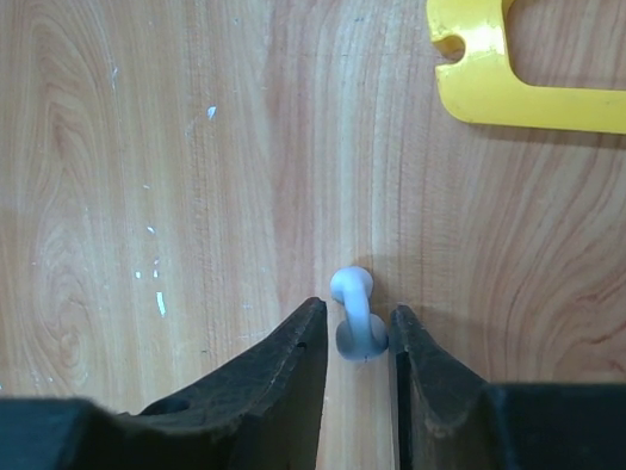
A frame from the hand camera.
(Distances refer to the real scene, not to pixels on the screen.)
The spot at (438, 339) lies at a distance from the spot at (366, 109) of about 2.8 inches.
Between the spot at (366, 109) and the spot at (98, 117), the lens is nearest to the spot at (366, 109).
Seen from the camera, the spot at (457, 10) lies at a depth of 4.7 inches.
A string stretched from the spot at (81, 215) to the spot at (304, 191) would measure 3.6 inches.
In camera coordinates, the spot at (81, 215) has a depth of 7.8 inches.
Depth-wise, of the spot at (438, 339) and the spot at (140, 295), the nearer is the spot at (438, 339).
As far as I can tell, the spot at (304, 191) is 6.3 inches from the camera.
